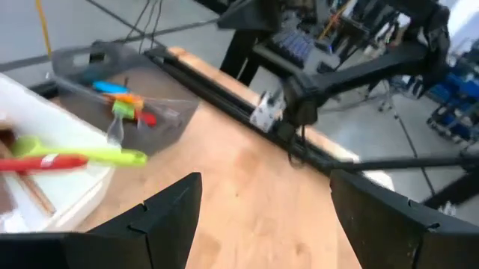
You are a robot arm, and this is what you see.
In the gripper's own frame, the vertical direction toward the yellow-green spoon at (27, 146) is down.
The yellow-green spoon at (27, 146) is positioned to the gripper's left.
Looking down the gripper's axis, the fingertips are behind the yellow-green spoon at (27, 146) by 0.16 m.
